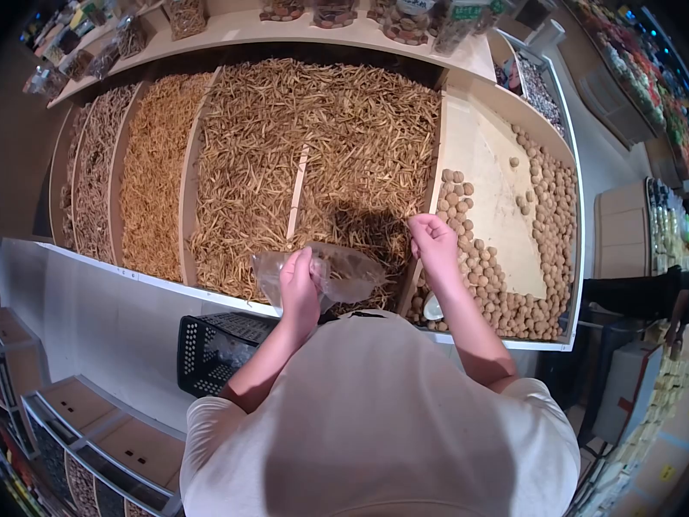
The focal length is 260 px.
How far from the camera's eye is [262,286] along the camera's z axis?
2.047ft

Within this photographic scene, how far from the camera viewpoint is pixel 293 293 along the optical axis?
0.399 metres

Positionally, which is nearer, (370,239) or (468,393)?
(468,393)

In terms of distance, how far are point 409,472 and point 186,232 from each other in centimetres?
68.6

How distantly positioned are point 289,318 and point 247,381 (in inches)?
5.37

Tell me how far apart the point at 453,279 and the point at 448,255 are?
0.040 meters

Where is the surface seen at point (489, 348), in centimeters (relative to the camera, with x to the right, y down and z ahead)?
(25.2, 15.4, 38.8)

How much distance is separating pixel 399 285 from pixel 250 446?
531mm

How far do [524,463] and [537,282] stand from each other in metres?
0.754

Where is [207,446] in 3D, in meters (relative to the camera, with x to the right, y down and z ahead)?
(-0.160, 0.216, 0.217)

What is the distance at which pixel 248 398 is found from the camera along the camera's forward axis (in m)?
0.364

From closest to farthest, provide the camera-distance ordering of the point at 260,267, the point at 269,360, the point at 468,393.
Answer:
the point at 468,393 < the point at 269,360 < the point at 260,267

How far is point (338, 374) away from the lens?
31.0cm

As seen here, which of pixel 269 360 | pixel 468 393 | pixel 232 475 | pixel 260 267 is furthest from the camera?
pixel 260 267

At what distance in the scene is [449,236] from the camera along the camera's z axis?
427 mm

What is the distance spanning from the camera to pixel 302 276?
15.66 inches

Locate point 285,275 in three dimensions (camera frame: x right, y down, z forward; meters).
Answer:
(-0.094, 0.027, 0.413)

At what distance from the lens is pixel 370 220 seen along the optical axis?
23.31 inches

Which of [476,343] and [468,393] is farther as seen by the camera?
[476,343]

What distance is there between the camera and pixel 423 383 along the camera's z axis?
0.921 feet

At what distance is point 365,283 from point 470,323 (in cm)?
21.5

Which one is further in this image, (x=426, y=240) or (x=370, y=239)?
(x=370, y=239)

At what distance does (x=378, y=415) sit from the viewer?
0.780ft
